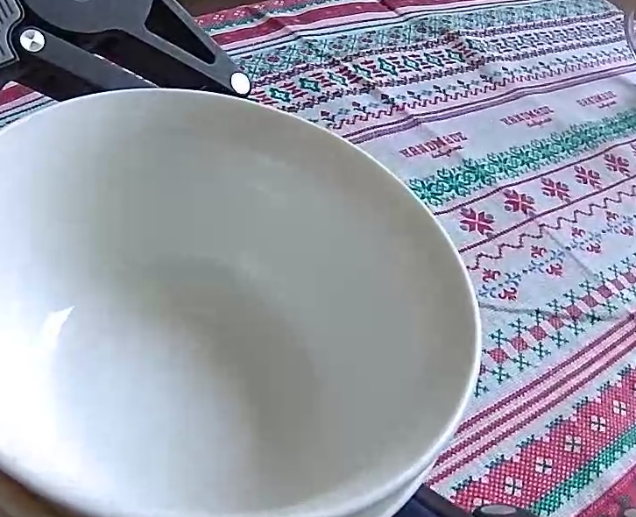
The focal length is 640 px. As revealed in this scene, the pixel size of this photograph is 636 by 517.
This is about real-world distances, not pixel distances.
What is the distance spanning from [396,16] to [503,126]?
12.7 cm

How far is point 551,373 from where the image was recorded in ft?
0.738

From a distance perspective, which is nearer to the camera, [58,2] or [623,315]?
[58,2]

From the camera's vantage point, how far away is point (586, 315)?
0.246 m

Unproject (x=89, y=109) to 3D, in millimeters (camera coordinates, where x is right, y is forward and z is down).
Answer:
(-47, 130, -32)

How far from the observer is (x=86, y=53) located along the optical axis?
170 millimetres

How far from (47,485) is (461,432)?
0.155 m

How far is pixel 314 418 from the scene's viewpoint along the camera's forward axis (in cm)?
13.1

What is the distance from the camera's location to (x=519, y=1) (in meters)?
0.466

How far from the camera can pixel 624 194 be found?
31.1cm

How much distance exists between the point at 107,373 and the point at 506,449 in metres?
0.135

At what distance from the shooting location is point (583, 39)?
1.429 ft

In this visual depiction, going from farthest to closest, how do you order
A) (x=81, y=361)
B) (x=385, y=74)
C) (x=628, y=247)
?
1. (x=385, y=74)
2. (x=628, y=247)
3. (x=81, y=361)

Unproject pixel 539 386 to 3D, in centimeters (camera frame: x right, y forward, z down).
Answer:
(8.0, 22.0, 4.3)

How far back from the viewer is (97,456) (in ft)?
0.376

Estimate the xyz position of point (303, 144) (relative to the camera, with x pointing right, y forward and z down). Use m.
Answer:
(-0.003, 0.147, -0.026)

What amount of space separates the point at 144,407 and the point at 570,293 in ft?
0.624

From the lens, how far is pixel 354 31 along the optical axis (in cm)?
38.8

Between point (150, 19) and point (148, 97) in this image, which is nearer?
point (148, 97)

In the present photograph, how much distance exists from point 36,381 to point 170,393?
28 millimetres

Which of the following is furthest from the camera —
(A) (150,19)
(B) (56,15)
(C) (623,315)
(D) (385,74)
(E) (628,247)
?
(D) (385,74)

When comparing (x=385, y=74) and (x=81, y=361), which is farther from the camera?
(x=385, y=74)

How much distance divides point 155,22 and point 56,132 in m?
0.083
